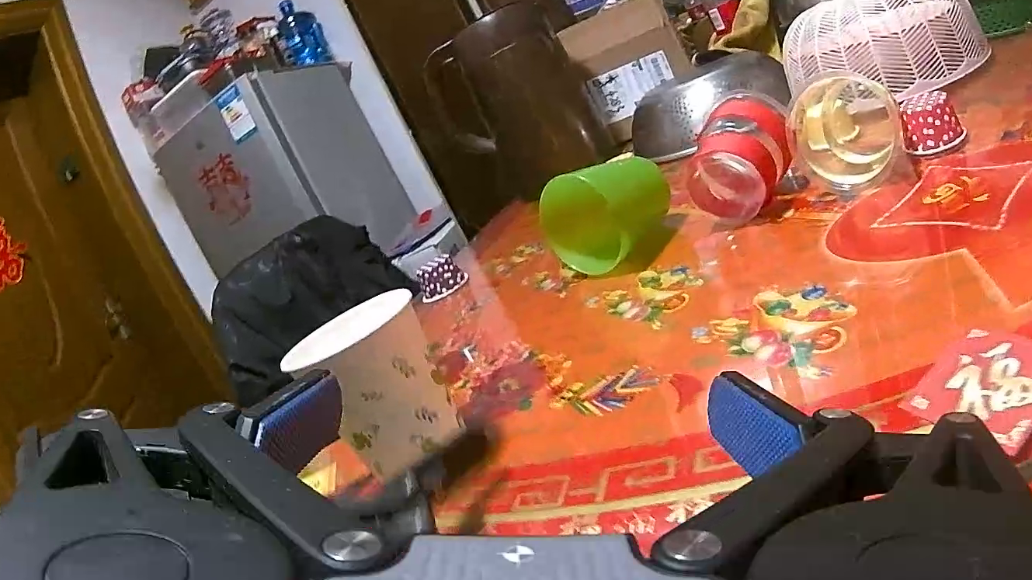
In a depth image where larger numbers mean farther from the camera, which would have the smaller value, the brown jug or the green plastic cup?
The green plastic cup
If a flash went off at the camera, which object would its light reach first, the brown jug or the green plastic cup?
The green plastic cup
